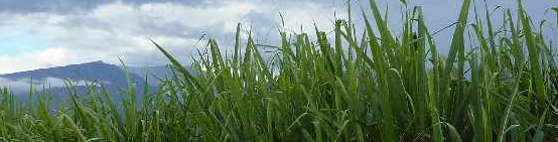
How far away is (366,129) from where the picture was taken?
99.9 inches

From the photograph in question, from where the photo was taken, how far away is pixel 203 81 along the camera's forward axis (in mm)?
3463

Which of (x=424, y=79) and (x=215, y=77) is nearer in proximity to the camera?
(x=424, y=79)

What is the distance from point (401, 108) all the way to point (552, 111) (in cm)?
43

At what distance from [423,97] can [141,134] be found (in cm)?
145

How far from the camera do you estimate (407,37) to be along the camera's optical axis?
8.76 ft

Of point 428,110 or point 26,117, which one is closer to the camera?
point 428,110

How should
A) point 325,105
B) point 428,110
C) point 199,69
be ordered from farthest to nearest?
point 199,69 → point 325,105 → point 428,110

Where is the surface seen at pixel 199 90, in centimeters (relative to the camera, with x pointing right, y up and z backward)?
(-31, -8, -339)

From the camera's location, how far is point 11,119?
576 cm

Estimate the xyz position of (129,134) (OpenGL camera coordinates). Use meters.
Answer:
(-0.62, -0.27, -3.59)

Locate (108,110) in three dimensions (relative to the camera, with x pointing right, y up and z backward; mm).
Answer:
(-828, -190, -4171)

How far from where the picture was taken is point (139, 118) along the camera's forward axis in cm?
365

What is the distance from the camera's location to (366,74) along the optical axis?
2502 mm

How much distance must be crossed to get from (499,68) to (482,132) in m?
0.55

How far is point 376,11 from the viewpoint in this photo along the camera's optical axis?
2.77 metres

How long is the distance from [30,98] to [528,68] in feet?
11.7

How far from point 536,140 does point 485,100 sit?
0.67 feet

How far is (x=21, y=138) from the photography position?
15.3 ft

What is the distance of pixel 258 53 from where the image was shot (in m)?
3.43

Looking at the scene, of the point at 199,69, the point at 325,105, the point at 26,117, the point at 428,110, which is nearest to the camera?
the point at 428,110

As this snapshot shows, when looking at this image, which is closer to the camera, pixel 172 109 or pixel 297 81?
pixel 297 81

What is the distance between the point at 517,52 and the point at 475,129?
46 centimetres
